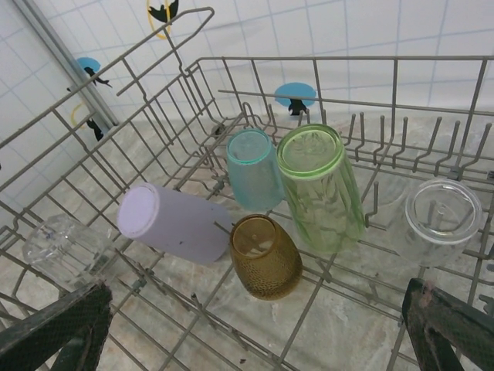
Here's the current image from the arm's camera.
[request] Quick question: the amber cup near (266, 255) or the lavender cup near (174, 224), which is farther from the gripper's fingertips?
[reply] the lavender cup
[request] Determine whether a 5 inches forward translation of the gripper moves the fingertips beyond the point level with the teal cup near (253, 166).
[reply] no
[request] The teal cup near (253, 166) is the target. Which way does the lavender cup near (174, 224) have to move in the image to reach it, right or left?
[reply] right
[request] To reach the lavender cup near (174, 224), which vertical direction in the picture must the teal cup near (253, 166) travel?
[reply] down
